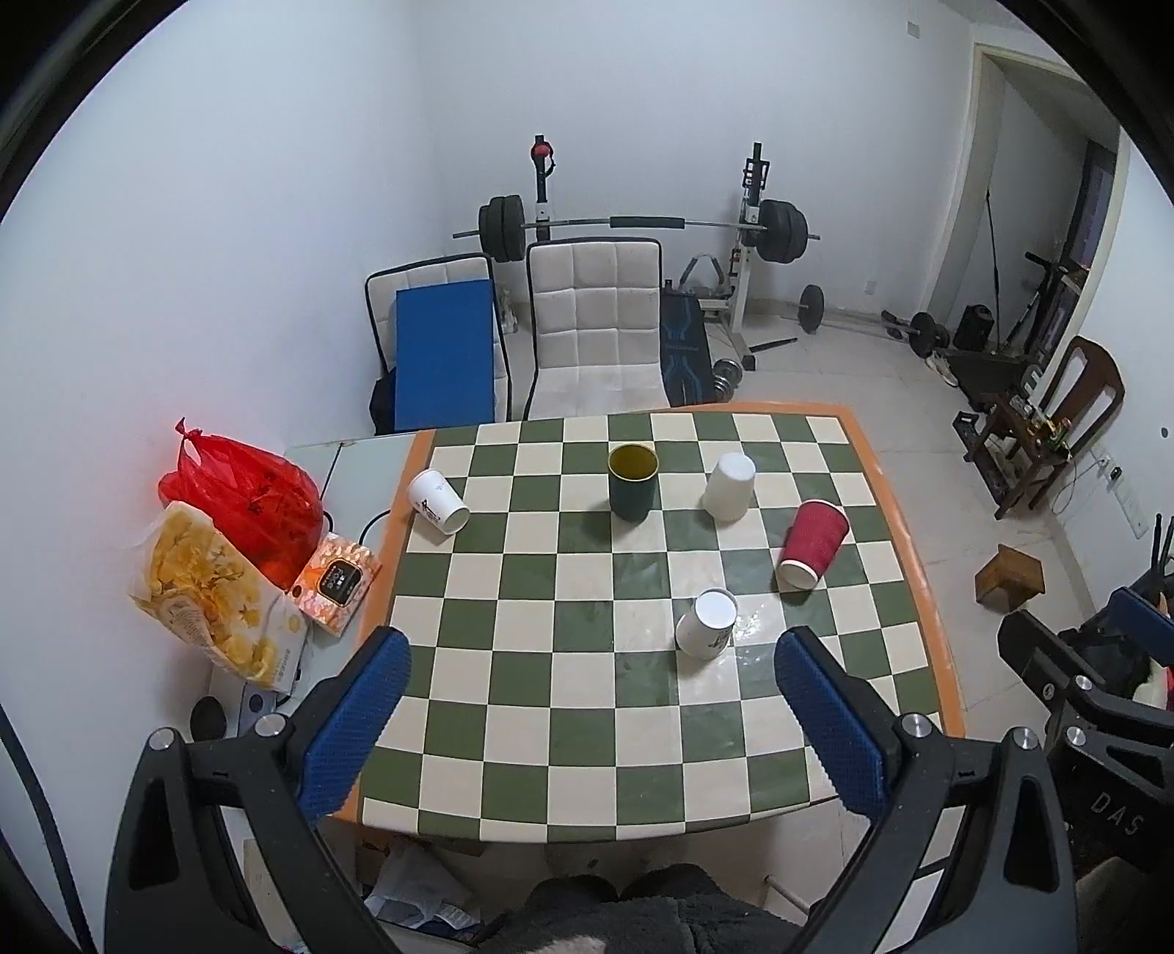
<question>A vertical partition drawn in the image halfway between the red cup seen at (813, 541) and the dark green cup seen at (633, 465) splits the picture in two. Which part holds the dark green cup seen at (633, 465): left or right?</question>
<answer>left</answer>
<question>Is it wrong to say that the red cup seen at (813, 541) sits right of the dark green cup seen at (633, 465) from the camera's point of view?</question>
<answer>no</answer>
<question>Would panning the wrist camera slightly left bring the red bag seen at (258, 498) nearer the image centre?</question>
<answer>yes</answer>
